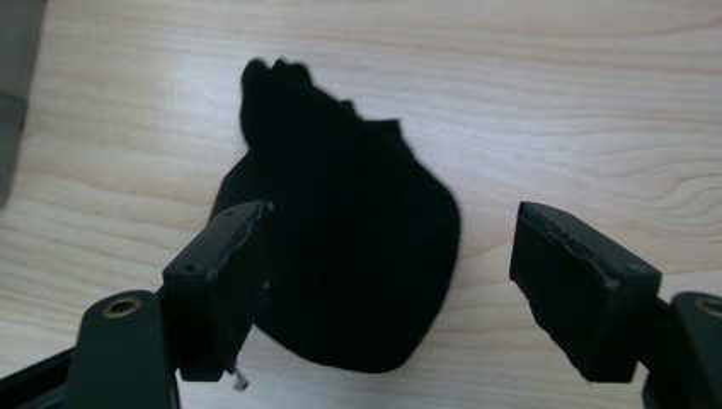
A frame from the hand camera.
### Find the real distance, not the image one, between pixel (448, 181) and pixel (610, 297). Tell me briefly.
They're about 3.8 in apart.

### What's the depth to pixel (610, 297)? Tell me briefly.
Around 2.5 in.

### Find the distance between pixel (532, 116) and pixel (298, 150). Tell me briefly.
Roughly 3.9 in.

